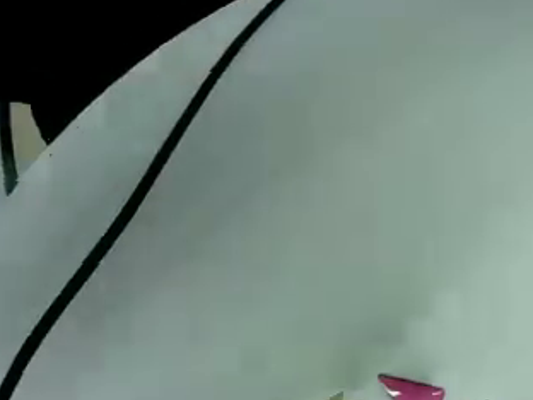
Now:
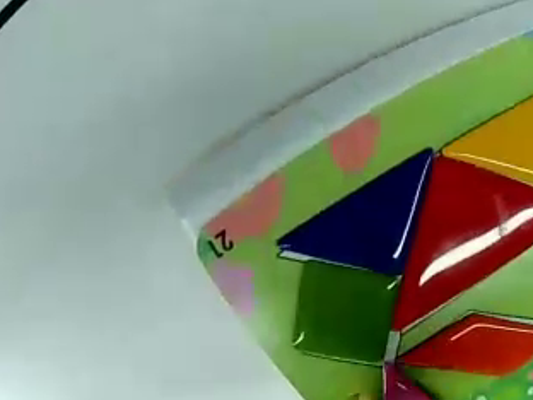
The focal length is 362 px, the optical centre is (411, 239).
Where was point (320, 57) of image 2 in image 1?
out of view
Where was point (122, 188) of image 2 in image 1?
out of view
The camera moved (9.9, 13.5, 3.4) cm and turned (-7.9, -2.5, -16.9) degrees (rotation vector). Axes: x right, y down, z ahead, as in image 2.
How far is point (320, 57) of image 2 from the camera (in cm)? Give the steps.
In image 1: out of view, so can't triangulate
Depth by eye: about 13.4 cm
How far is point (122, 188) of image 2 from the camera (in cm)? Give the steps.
In image 1: out of view, so can't triangulate
Depth by eye: about 12.5 cm
